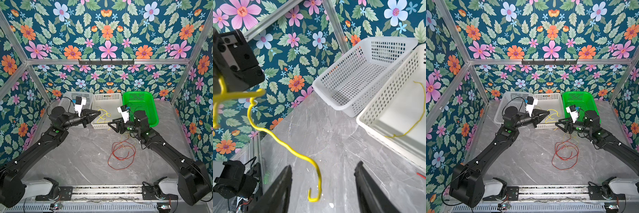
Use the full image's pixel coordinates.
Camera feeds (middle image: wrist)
**Question:** Along the line the hand is pointing, how far ahead of the fingertips does the white basket at (384, 102) lie?
**Answer:** 27.9 cm

**Question:** From the jaws, how far left or right is the white basket at (384, 102)?
**Answer:** 20.0 cm to the right

